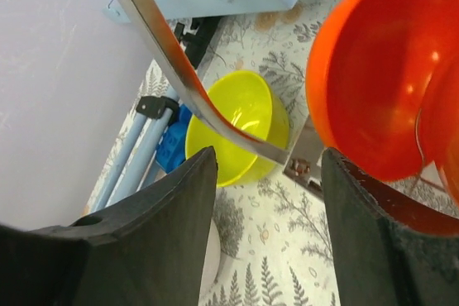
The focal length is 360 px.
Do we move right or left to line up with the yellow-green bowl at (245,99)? Left.
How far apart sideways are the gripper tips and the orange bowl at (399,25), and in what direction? Right 7.2 centimeters.
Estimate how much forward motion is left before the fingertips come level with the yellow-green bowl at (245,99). About 16.3 centimeters.
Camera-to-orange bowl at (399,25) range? About 19.7 centimeters.
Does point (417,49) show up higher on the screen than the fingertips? Yes.
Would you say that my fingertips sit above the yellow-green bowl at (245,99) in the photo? No.
